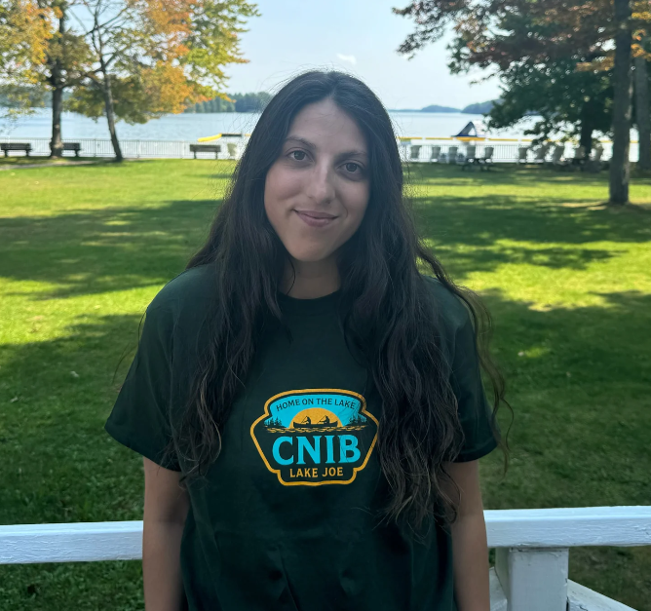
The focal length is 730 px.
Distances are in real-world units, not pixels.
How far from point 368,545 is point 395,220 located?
754mm

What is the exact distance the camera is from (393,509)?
1.59 m

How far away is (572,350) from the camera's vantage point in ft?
22.3

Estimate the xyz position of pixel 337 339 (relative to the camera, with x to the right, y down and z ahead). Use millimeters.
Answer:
(27, 77, 1648)

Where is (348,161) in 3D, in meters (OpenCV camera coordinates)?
(0.05, -0.33, 1.70)

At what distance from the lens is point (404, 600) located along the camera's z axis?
5.29 feet

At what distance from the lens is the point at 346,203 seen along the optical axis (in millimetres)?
1706

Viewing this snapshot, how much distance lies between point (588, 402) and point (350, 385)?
179 inches

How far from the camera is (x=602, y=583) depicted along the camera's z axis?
366 centimetres

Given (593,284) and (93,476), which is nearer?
(93,476)

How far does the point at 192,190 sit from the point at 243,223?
18962 mm

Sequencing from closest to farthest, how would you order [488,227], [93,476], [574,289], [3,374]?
[93,476], [3,374], [574,289], [488,227]

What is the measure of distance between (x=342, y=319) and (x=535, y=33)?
26.1 meters

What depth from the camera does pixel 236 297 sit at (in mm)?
1699

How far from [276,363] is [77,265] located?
9290 mm

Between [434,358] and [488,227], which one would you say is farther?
[488,227]

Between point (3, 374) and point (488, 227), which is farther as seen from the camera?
point (488, 227)

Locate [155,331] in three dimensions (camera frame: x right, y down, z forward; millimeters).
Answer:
(-383, 59, 1643)

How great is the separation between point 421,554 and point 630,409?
444 cm

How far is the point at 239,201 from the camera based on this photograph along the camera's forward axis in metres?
1.82

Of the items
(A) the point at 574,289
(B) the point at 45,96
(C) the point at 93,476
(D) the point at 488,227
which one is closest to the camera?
(C) the point at 93,476

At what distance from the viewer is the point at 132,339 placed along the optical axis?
702 centimetres

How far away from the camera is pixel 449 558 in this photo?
1736 mm
